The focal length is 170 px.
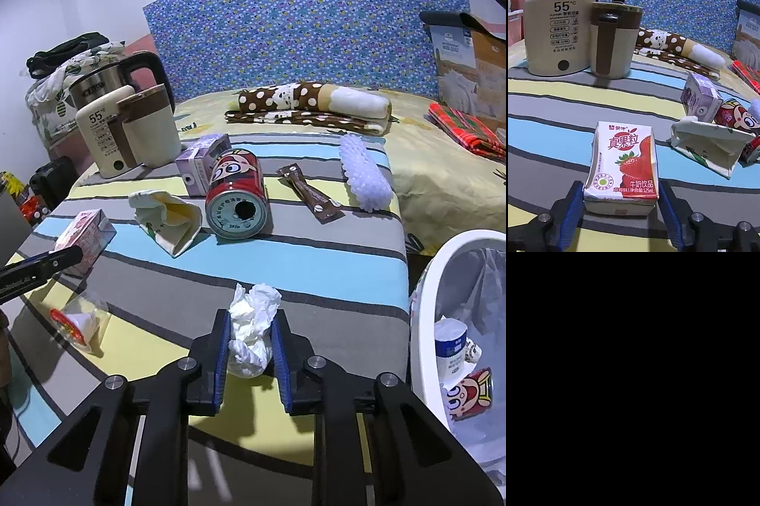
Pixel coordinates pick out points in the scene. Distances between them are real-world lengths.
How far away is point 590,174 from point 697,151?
0.409ft

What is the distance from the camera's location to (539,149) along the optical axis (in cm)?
15.1

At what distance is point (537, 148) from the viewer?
0.497 feet

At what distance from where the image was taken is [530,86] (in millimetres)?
236

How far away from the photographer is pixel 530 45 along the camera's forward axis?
0.236 meters

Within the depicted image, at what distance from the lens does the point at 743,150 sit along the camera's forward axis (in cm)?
18.6

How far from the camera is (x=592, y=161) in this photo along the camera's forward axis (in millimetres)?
120

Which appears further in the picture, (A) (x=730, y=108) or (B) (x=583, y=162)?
(A) (x=730, y=108)

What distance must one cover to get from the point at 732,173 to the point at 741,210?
0.050 meters

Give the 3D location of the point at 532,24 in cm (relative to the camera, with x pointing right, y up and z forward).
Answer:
(-16.1, 17.2, 20.7)

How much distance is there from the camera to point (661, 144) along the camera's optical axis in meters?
0.191

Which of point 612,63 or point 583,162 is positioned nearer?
point 583,162

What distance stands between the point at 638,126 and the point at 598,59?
137 mm

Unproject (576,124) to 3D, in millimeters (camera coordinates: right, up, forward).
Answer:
(-66, 2, 190)

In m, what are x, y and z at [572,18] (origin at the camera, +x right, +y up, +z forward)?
(-0.094, 0.177, 0.223)

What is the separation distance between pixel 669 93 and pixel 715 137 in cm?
14.5

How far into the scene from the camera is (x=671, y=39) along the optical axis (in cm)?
63.6

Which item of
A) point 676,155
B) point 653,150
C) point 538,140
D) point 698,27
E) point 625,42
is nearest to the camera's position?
point 653,150

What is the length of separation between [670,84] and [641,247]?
0.921 ft

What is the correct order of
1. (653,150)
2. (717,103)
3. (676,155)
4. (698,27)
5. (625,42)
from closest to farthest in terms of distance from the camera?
1. (653,150)
2. (676,155)
3. (717,103)
4. (625,42)
5. (698,27)

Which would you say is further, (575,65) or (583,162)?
(575,65)

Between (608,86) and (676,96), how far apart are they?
115 mm

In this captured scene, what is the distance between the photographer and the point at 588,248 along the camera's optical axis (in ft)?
0.311
